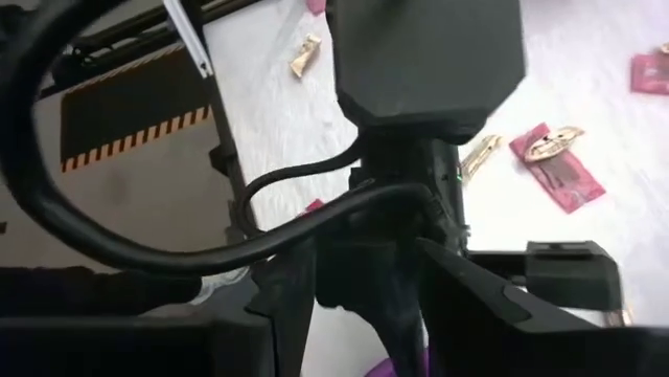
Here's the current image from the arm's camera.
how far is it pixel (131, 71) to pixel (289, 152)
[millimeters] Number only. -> 1793
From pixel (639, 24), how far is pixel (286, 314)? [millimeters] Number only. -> 644
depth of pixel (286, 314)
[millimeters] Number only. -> 66
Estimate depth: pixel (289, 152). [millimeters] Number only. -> 495
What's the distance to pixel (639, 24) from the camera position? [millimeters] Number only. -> 470
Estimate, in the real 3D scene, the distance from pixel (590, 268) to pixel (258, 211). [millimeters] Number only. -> 393
